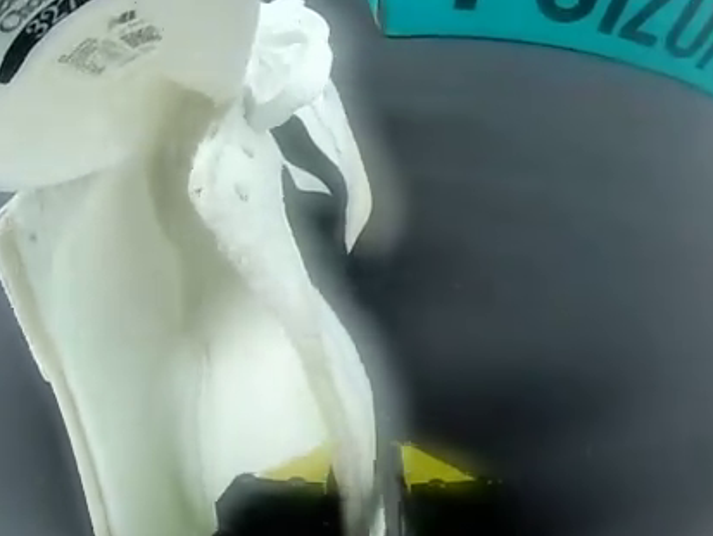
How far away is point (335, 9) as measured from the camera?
0.241 meters

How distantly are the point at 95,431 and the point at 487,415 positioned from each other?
0.197m

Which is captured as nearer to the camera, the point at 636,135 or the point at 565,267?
the point at 565,267

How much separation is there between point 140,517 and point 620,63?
46.4 centimetres

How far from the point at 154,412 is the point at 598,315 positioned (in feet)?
0.734

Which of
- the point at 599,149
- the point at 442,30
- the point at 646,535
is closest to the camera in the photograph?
the point at 646,535

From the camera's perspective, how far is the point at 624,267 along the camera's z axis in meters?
0.160

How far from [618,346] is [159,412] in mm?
230

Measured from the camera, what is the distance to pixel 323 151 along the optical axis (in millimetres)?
177

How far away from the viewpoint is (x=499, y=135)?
189mm

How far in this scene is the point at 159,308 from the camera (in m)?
0.152

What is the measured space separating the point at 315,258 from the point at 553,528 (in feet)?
0.579

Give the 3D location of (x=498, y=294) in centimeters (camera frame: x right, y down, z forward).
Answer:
(6.6, 1.1, 16.0)

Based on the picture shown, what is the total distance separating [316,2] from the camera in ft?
0.813

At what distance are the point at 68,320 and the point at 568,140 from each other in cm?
30.5

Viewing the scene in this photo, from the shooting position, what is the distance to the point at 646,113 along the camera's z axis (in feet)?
0.647

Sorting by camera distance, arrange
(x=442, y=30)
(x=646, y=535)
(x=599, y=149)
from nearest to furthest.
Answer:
(x=646, y=535) < (x=599, y=149) < (x=442, y=30)

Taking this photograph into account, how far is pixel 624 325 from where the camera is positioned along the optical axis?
15.1 cm

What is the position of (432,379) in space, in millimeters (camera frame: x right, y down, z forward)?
(33, 48, 150)

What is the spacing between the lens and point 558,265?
6.42 inches

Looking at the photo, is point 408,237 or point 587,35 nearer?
point 408,237

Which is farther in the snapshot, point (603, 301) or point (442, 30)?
point (442, 30)

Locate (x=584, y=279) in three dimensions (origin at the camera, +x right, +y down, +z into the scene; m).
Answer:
(0.115, 0.003, 0.160)
